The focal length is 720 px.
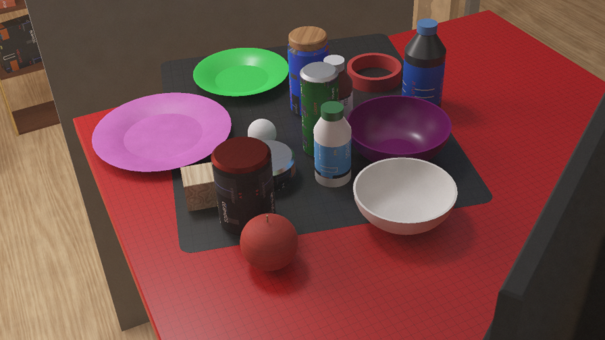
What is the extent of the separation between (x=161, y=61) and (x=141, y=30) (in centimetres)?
8.2

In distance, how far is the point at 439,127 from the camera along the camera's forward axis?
1.043m

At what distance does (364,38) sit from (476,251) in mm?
575

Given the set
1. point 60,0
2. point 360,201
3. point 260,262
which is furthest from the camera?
point 60,0

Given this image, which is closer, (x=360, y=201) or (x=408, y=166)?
(x=360, y=201)

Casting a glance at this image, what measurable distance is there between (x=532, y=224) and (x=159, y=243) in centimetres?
47.8

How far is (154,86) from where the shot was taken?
4.946 feet

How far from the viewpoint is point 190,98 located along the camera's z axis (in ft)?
3.814

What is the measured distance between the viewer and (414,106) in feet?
3.521

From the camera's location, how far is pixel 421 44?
1.061m

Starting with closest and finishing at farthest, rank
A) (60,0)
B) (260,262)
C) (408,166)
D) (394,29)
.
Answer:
(260,262) < (408,166) < (60,0) < (394,29)

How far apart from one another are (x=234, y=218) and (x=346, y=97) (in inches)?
10.50

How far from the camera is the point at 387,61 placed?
1.230 meters

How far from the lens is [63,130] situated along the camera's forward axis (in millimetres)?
1474

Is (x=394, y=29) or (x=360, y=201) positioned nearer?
(x=360, y=201)

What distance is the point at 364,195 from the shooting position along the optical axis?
37.15 inches

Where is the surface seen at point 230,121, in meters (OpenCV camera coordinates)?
(-0.111, -0.075, 1.104)

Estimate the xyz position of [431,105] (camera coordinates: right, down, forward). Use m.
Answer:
(0.189, -0.095, 1.055)

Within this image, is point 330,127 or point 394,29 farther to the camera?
point 394,29

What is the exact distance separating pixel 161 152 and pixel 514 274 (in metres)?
0.883

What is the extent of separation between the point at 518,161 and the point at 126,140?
1.906 ft

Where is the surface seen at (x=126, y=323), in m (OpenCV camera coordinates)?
(-0.455, 0.398, 1.854)

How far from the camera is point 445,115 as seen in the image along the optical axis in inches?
40.50
